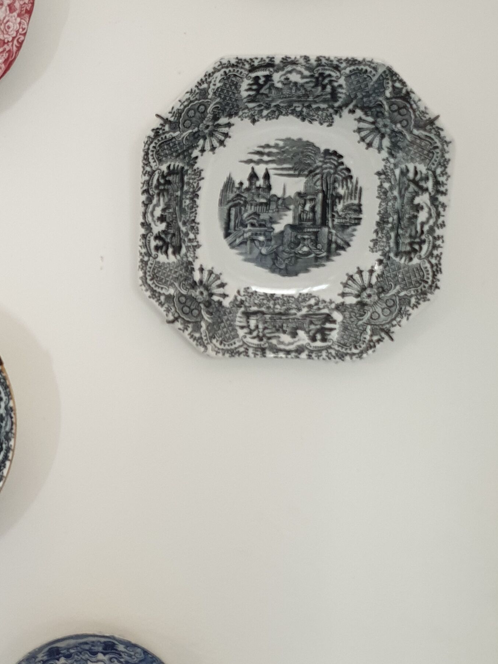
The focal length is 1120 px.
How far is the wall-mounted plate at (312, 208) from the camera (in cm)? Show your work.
Opposite edges: (142, 204), (447, 204)
Physical size: about 25.0 cm
Apparent size = 447 - 142 = 305 px
Depth = focal length * physical size / apparent size = 1120 * 25.0 / 305 = 91.8 cm
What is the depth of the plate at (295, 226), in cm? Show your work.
Opposite edges: (142, 207), (447, 207)
Physical size: about 25.1 cm
Apparent size = 447 - 142 = 305 px
Depth = focal length * physical size / apparent size = 1120 * 25.1 / 305 = 92.2 cm
